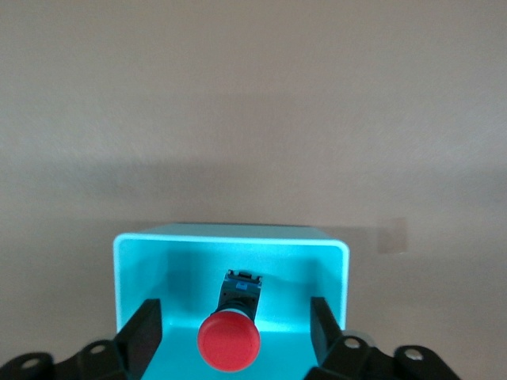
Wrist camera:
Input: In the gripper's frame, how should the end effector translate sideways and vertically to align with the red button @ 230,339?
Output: 5 millimeters to the left, then 28 millimeters down
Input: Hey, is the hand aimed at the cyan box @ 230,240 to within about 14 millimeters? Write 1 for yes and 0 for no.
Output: 0
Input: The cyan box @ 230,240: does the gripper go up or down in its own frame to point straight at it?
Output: up
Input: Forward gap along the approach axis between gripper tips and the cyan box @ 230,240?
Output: approximately 41 millimeters
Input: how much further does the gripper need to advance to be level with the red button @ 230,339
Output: approximately 18 millimeters
